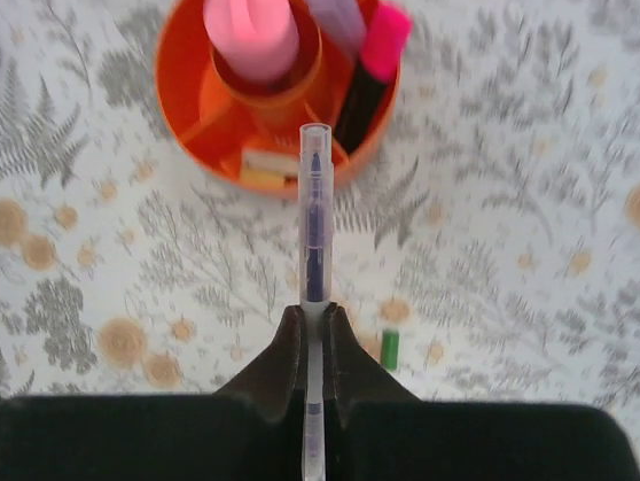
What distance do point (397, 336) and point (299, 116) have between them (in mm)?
180

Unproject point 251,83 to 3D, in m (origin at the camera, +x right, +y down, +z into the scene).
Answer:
(-0.036, -0.082, 0.238)

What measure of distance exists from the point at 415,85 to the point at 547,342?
225 mm

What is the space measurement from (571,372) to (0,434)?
38.6 centimetres

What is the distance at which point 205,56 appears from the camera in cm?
33.3

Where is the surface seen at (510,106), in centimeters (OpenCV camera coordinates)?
(14.9, -10.4, 35.2)

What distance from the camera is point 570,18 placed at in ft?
1.15

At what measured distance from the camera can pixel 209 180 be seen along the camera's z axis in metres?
0.37

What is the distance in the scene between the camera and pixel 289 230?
0.36 metres

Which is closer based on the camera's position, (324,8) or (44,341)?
(324,8)

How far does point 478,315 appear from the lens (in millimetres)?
347

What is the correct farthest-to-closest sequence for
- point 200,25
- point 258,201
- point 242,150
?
point 258,201
point 242,150
point 200,25

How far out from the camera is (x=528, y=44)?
1.156 ft

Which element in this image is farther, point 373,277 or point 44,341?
point 44,341

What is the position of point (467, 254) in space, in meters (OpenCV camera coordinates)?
(0.115, 0.011, 0.350)

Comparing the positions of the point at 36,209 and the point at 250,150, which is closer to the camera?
the point at 250,150

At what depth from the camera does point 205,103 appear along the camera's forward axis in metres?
0.35

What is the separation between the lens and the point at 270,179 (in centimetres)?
32.3

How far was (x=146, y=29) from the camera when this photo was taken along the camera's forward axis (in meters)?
0.38

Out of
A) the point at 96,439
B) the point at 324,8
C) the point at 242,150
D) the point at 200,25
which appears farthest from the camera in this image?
the point at 242,150

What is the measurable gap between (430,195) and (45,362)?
350mm

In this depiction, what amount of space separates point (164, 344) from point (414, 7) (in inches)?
13.34

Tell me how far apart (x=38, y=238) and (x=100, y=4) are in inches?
8.07
